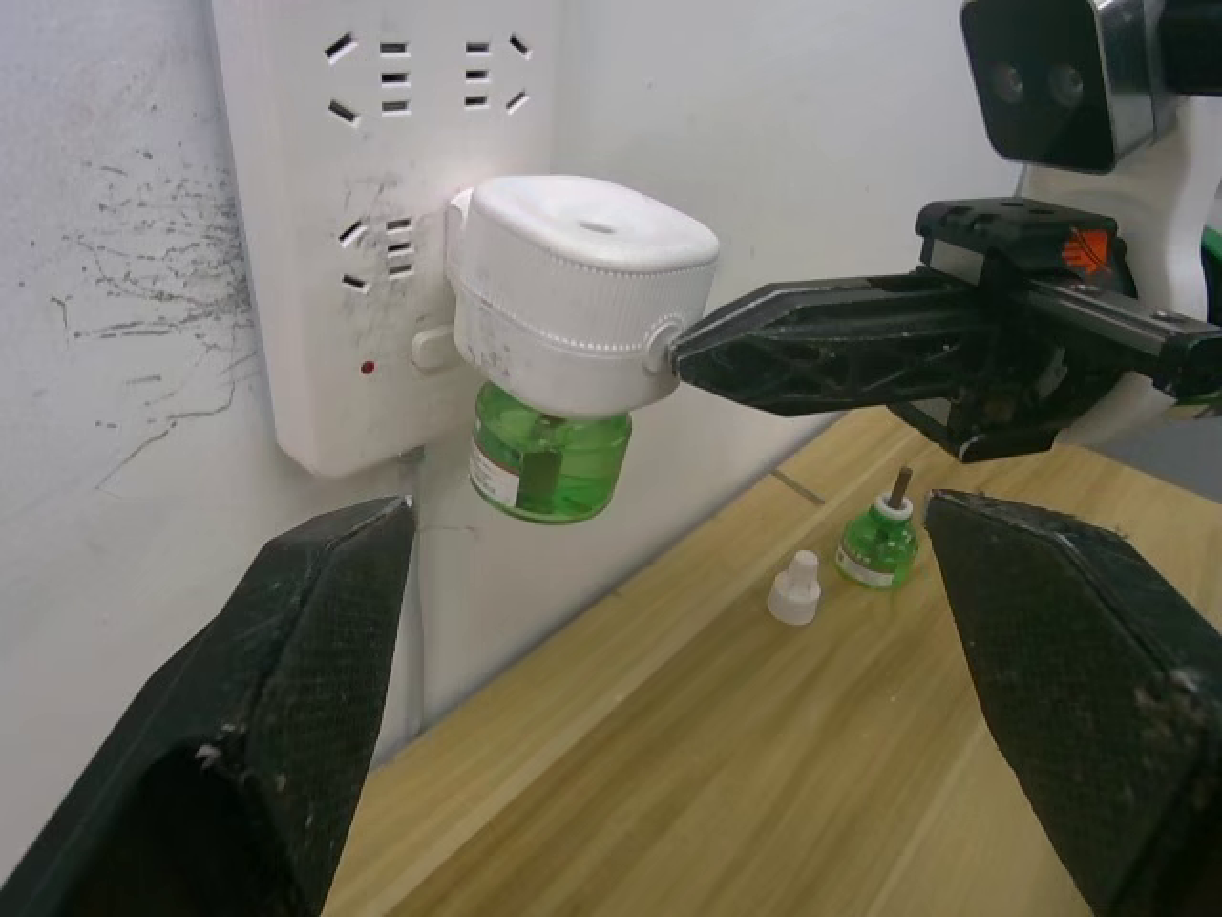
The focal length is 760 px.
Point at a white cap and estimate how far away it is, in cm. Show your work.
Position in the image: (795, 593)
Edge pixels: (786, 621), (809, 552)
Size in pixels = √((809 - 786)² + (621 - 552)²) = 73 px
Actual size ≈ 4.0 cm
Depth = focal length · actual size / size in pixels = 760 · 4.0 / 73 = 41.6 cm
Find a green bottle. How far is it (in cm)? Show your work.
Position in the image: (545, 469)
Edge pixels: (473, 443), (618, 477)
Size in pixels = √((618 - 473)² + (477 - 443)²) = 149 px
Actual size ≈ 3.6 cm
Depth = focal length · actual size / size in pixels = 760 · 3.6 / 149 = 18.4 cm
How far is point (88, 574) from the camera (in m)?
0.196
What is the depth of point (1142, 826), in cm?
6.2
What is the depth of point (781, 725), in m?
0.365
